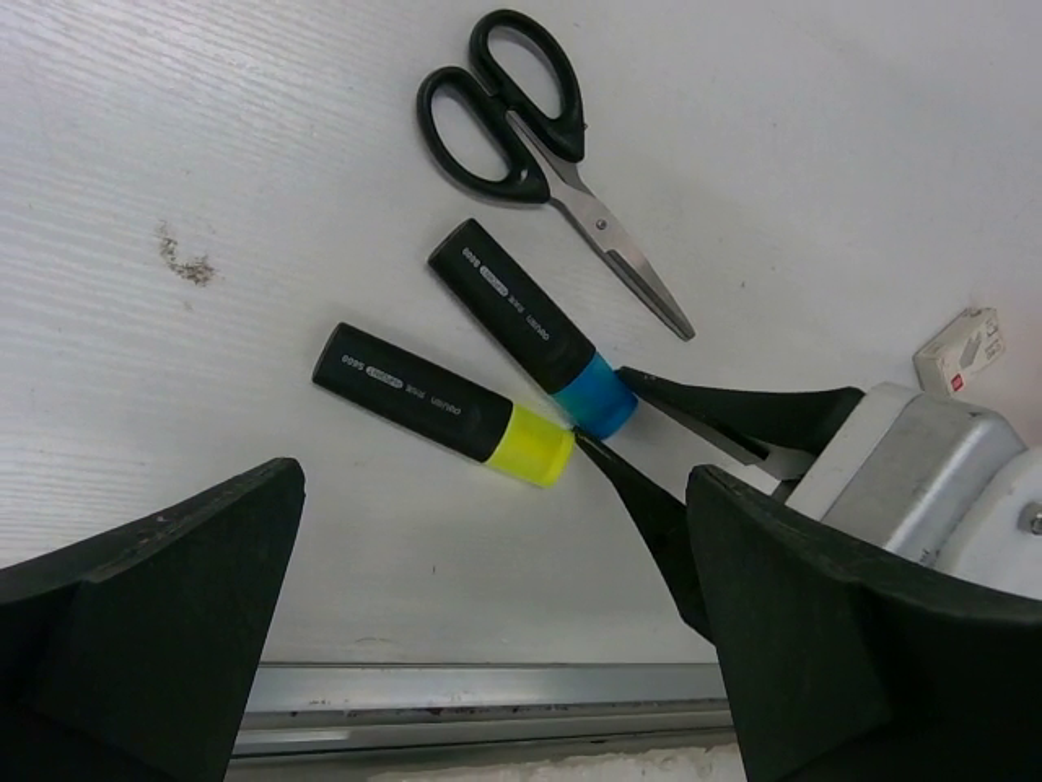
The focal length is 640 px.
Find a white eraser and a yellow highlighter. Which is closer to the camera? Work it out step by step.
White eraser: at (971, 342), depth ≈ 35.9 cm
Yellow highlighter: at (367, 370), depth ≈ 22.4 cm
Depths: 22.4 < 35.9
Answer: yellow highlighter
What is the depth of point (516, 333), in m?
0.24
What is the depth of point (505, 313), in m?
0.24
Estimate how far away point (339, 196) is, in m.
0.22
